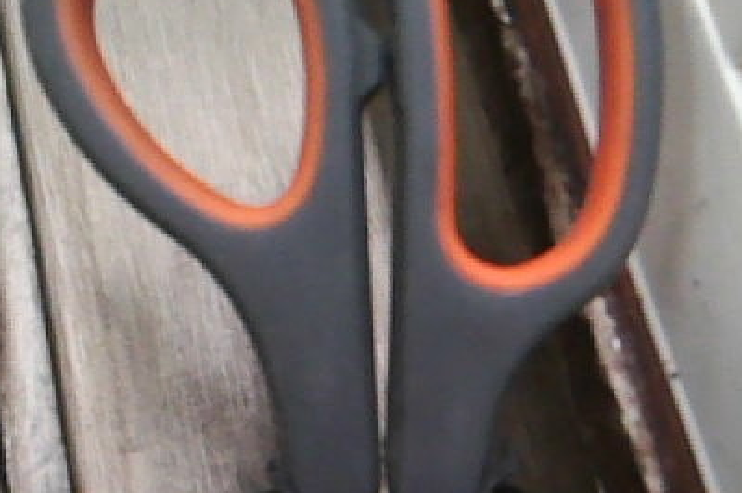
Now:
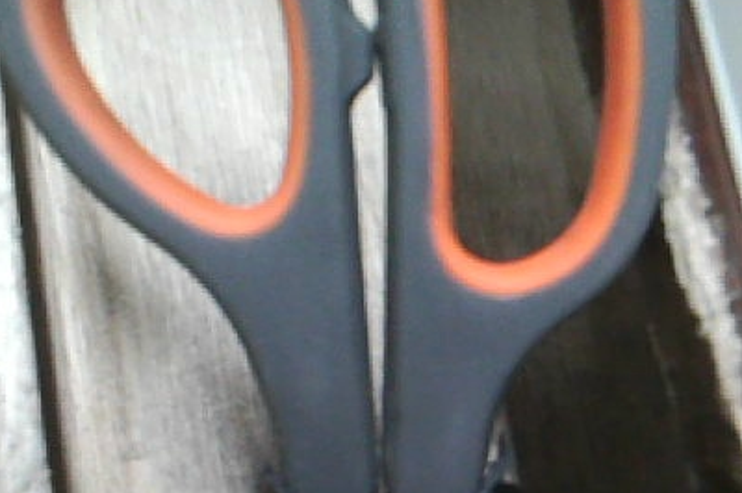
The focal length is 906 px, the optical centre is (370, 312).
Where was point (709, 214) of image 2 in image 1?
hidden
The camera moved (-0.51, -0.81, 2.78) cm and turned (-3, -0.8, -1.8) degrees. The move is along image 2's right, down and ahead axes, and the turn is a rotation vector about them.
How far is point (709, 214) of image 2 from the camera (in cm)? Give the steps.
In image 1: hidden, so can't triangulate
Estimated depth ≈ 11.1 cm
